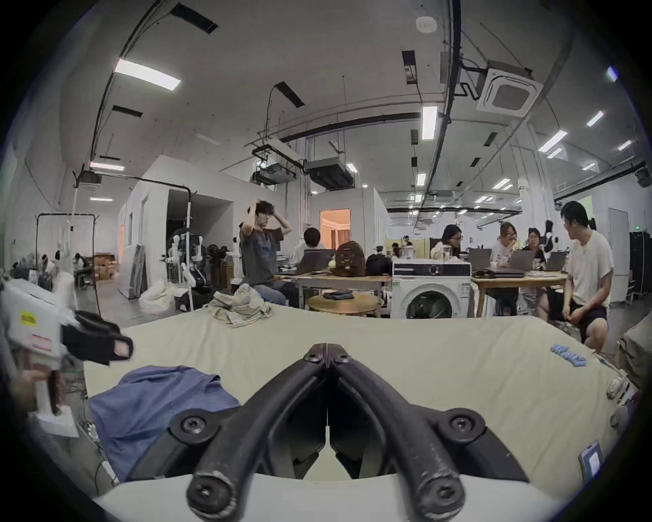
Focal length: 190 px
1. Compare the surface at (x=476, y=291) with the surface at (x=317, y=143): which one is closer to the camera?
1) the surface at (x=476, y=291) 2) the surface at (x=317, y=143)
1
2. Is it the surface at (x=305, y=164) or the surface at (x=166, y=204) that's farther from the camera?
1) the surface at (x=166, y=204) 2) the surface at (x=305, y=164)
2
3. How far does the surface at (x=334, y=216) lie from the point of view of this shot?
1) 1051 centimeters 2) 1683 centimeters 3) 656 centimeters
3
